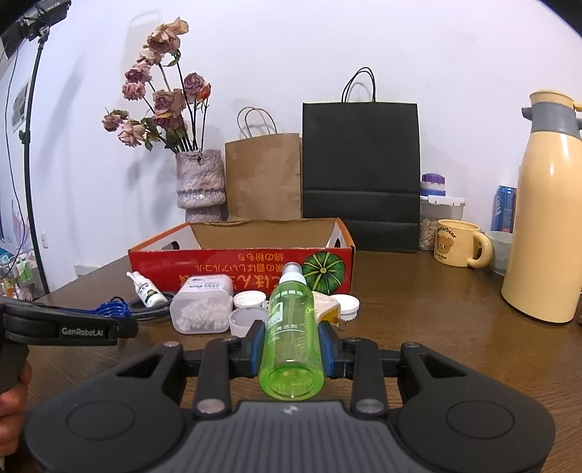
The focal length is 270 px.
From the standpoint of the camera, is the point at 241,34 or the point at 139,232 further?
the point at 139,232

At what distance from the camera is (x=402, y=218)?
20.80 inches

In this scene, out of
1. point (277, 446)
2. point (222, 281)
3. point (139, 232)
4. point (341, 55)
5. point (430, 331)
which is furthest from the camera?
point (139, 232)

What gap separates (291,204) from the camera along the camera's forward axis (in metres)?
0.626

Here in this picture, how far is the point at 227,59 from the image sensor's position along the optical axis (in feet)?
1.980

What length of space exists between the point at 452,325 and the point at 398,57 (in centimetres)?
64.7

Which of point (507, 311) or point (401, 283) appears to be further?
point (401, 283)

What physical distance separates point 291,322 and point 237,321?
162 mm

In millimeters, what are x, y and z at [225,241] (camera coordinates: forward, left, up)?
(577, 146, 45)

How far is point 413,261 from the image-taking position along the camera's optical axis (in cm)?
48.6

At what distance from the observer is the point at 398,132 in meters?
0.480

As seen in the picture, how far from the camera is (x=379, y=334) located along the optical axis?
10.62 inches

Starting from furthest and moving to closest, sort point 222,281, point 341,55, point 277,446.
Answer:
point 341,55, point 222,281, point 277,446

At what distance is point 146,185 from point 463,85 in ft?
3.316

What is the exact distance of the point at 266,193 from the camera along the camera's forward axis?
634mm

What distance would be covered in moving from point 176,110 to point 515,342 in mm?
733

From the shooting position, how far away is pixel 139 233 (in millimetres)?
867

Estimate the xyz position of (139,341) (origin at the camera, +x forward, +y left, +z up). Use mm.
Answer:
(259, 172, -88)

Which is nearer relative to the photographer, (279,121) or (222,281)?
(222,281)

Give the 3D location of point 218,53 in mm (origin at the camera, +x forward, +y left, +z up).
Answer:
(600, 219, 618)

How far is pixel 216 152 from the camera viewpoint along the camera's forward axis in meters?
0.626

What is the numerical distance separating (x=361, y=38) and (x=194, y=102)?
45.9cm
